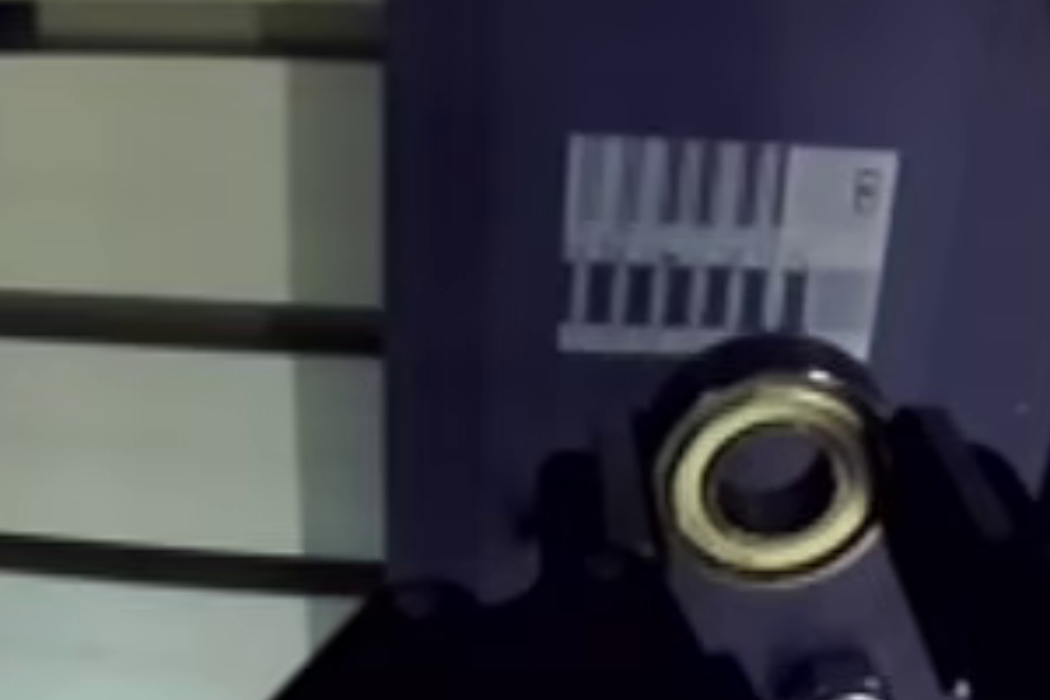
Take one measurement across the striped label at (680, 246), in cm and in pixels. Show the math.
True size ≈ 5.0 cm
Edge pixels: (565, 242), (886, 255)
Size in the image = √((886 - 565)² + (255 - 242)²) = 321 px
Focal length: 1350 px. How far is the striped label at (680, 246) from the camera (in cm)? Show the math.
Depth = focal length × true size / size in the image = 1350 × 5.0 / 321 = 21.0 cm
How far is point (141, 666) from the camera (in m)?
0.25
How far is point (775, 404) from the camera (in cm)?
16.8
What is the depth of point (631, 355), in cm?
21.2
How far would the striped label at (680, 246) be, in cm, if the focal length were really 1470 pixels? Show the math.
Depth = focal length × true size / size in the image = 1470 × 5.0 / 321 = 22.9 cm
